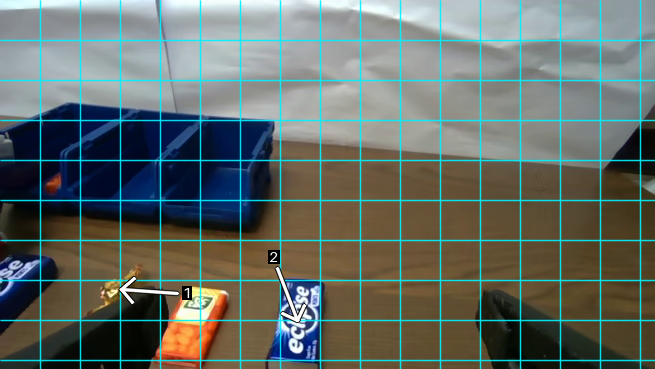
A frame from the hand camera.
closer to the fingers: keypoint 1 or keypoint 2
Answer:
Keypoint 2
